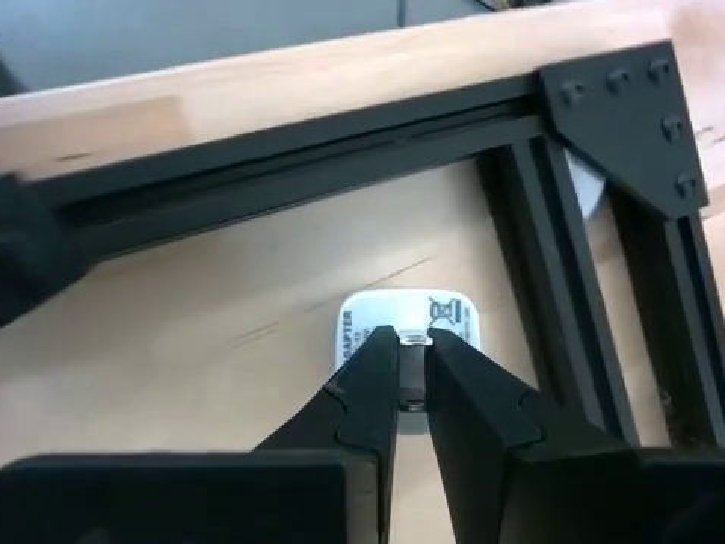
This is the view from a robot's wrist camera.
Question: Of the small white adapter at pixel (399,318) and the spot at (721,254), which is a longer way from the camera?
Answer: The spot at (721,254)

Question: Which lies at a shorter distance from the camera: the spot at (687,387) or the spot at (461,411)?
Answer: The spot at (461,411)

Question: The spot at (461,411) and the small white adapter at pixel (399,318): distance? Spell it out.
Answer: Three centimetres

Question: If you stretched a string from the spot at (88,200) straight to the spot at (529,109), how long would it be? Spell it out.
Answer: Thirteen centimetres

Question: Let me know the depth of the spot at (394,132). Spell it out.
Answer: Fourteen centimetres

Question: Give me the depth of the spot at (88,200). Spell it out.
Answer: Eleven centimetres

Question: depth from camera for the spot at (378,114)
Spell it out.
Answer: Thirteen centimetres

